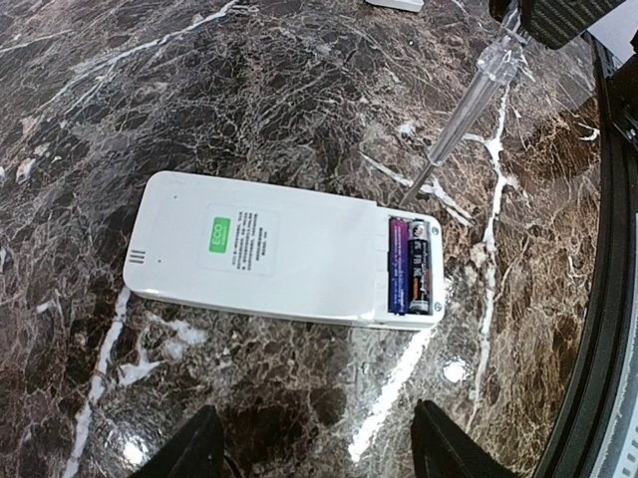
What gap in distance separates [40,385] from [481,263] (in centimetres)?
22.7

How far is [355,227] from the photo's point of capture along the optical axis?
145 millimetres

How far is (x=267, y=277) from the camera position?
130 mm

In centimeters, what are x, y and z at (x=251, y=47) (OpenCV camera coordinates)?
(-3.9, -12.6, 19.8)

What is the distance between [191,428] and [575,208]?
0.881 ft

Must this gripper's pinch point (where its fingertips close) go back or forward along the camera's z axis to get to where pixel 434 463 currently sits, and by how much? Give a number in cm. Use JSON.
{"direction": "back", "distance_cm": 3.3}

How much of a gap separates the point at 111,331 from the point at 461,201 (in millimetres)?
189

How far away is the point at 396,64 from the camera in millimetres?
214

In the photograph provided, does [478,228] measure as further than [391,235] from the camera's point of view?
Yes

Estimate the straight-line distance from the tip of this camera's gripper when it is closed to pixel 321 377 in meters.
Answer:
0.044

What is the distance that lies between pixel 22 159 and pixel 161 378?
0.149 meters

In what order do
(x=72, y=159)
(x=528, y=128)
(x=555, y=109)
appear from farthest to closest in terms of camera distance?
1. (x=555, y=109)
2. (x=528, y=128)
3. (x=72, y=159)

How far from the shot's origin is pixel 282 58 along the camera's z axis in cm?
19.8

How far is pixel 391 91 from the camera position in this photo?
202mm

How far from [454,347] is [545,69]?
0.314 metres

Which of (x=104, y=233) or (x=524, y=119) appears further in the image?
(x=524, y=119)

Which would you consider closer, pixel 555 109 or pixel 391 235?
pixel 391 235

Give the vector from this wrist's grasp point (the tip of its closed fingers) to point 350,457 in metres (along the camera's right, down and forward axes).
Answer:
(0.014, 0.038, 0.032)

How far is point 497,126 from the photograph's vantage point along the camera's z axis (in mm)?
212

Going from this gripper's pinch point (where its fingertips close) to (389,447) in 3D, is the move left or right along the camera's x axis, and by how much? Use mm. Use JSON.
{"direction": "right", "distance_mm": 32}

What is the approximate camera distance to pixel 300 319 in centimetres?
13.1

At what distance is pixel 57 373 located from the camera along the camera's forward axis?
11.4 cm

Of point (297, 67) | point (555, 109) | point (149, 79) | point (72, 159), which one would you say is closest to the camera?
point (72, 159)

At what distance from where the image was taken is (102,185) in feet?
0.487

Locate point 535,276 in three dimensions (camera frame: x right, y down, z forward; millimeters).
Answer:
(133, 21, 172)

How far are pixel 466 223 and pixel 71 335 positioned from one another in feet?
0.674

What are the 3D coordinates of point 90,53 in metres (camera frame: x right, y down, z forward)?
(-0.153, -0.130, 0.178)
